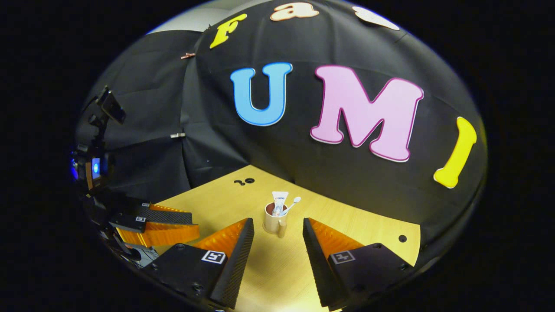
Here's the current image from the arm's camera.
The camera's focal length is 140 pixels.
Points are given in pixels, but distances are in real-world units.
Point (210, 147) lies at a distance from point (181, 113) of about 15.1 inches.
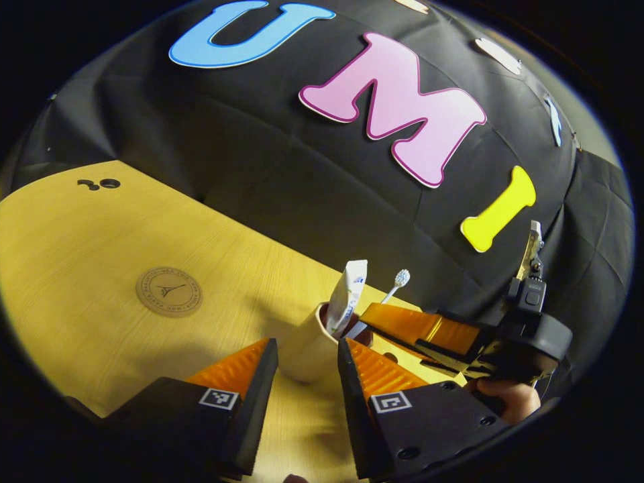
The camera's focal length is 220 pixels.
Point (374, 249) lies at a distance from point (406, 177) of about 8.3 inches.
